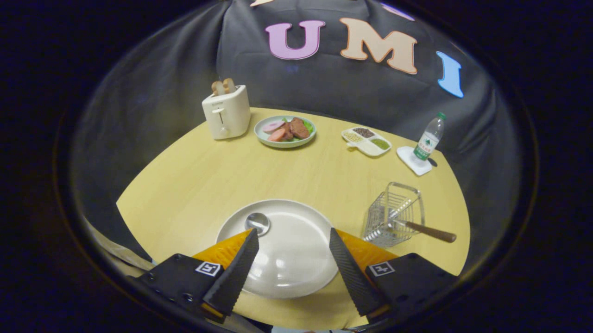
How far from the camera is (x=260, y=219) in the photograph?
9.96 inches

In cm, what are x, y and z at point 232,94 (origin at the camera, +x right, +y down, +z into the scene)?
(-20.6, -28.0, 37.9)

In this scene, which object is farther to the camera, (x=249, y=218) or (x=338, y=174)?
(x=338, y=174)

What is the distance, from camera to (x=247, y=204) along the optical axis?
29.6cm

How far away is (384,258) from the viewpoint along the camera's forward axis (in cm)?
7.8

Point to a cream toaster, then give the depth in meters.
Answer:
(226, 112), 0.390 meters

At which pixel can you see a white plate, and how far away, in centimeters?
(296,231), 24.9 centimeters

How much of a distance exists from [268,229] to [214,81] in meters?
0.953

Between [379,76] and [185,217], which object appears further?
[379,76]

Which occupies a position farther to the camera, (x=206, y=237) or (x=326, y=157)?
(x=326, y=157)

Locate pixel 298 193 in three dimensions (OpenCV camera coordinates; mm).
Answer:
(-2, 51, 321)

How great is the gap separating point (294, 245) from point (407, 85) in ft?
2.388

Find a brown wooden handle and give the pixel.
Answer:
[431,231]

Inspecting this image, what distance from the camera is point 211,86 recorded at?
641 millimetres

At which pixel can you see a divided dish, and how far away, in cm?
[367, 140], 46.6 cm

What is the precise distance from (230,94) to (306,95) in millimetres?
356

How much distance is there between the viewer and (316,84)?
21.63 inches

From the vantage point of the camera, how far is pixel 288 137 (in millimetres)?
449

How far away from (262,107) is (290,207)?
674mm

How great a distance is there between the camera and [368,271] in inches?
2.48

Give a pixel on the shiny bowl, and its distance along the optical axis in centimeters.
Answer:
(257,223), 24.8 centimeters

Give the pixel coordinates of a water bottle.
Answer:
(428, 138)

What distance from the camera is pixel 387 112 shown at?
53.0 cm
